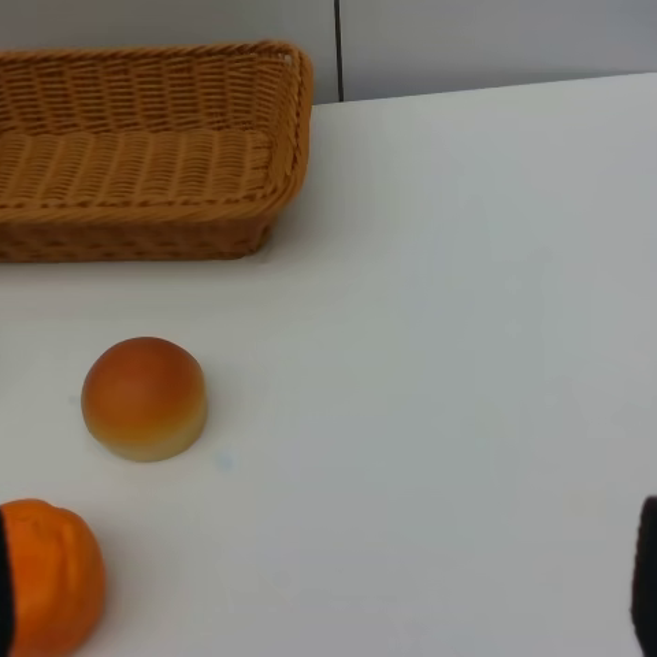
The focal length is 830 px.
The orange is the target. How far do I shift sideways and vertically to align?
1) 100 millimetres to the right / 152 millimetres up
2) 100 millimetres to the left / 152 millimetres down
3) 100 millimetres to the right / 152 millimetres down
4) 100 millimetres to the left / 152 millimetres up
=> 2) 100 millimetres to the left / 152 millimetres down
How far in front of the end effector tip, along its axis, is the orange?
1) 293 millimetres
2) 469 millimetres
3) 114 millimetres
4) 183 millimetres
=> 4) 183 millimetres
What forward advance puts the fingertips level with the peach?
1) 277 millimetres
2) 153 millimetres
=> 1) 277 millimetres
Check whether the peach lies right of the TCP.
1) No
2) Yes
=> 1) No
